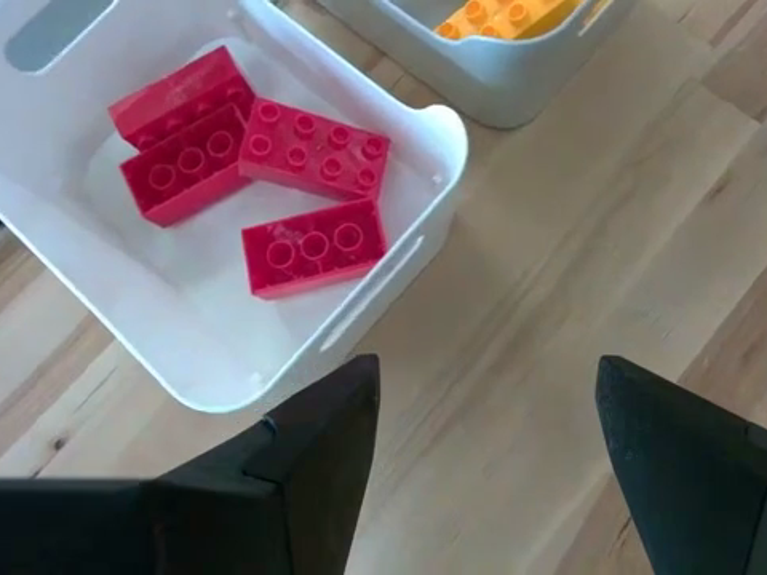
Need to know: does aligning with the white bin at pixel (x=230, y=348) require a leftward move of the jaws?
Yes
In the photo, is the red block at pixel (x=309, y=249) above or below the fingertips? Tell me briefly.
In the photo, the red block at pixel (x=309, y=249) is above the fingertips.
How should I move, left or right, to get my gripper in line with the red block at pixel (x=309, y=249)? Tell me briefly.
left
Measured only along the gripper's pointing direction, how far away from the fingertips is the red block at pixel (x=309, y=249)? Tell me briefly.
Close to 5.5 inches.
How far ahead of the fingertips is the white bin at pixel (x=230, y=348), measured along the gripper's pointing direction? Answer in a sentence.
It's 5.2 inches.
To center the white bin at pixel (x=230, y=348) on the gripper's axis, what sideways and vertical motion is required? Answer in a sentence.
Go 4.7 inches to the left and 2.3 inches down.
